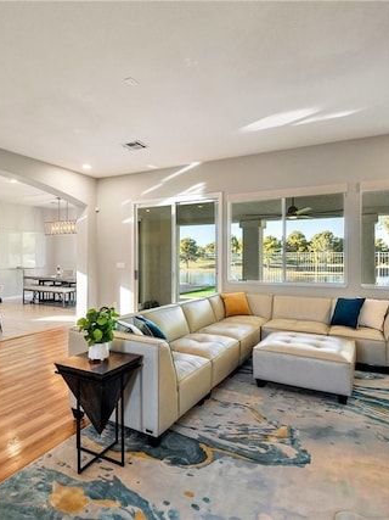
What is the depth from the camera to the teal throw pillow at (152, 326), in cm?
306.6
